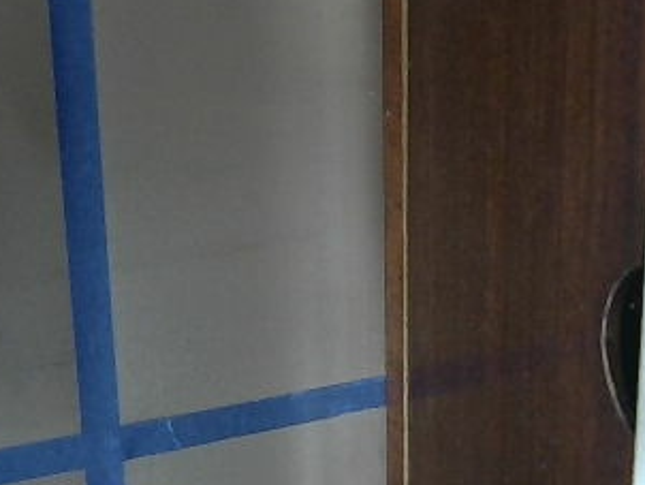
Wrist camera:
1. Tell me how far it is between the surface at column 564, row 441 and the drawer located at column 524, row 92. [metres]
I'd say 0.075 m.
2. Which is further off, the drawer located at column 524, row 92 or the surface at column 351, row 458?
The surface at column 351, row 458.
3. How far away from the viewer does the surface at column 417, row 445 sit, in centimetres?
27.7 cm.
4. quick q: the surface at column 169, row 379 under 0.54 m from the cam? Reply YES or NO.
YES
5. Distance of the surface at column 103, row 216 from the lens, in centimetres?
The surface at column 103, row 216 sits about 24.5 cm away.
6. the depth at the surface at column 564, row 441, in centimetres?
21.5 cm from the camera.
